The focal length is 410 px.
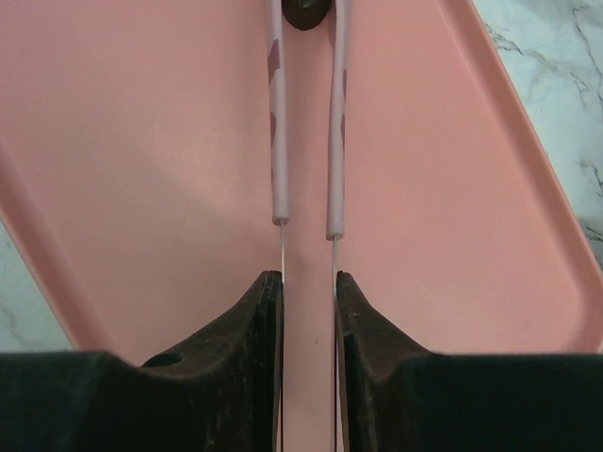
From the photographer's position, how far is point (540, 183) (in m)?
0.193

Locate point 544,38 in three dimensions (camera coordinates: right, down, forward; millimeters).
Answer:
(126, -98, 204)

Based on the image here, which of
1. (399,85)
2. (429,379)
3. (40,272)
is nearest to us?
(429,379)

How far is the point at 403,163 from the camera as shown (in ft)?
0.625

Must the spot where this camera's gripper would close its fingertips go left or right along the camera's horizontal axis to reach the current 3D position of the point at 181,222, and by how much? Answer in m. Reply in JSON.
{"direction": "left", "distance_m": 0.055}

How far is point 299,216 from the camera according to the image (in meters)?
0.185

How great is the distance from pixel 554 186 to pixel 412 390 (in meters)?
0.196

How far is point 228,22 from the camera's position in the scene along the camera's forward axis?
7.23 inches

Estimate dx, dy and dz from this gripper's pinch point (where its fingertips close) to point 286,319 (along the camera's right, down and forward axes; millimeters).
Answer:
(-10, 22, 34)

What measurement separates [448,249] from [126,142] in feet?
0.500

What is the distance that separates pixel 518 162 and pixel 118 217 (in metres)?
0.188

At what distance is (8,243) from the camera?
0.572 feet

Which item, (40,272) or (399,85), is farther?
(399,85)

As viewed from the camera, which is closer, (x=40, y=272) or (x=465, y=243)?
(x=40, y=272)

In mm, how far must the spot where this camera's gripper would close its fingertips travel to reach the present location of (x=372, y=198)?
59

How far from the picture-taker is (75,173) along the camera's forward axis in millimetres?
175

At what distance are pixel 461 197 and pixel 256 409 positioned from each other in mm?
153

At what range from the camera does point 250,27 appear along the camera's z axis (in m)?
0.185

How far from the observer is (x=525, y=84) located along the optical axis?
202 millimetres

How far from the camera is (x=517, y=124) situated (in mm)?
192

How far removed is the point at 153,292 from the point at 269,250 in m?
0.053

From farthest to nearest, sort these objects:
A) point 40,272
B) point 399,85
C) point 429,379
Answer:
1. point 399,85
2. point 40,272
3. point 429,379

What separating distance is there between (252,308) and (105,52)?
139mm

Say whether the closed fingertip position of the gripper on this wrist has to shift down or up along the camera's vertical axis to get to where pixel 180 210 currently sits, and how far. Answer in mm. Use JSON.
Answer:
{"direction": "up", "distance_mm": 27}

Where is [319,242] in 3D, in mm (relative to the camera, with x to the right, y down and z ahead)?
(8, 7, 185)

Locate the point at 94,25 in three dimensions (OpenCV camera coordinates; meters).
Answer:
(-0.088, -0.085, 0.177)

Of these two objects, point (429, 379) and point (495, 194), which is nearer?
point (429, 379)
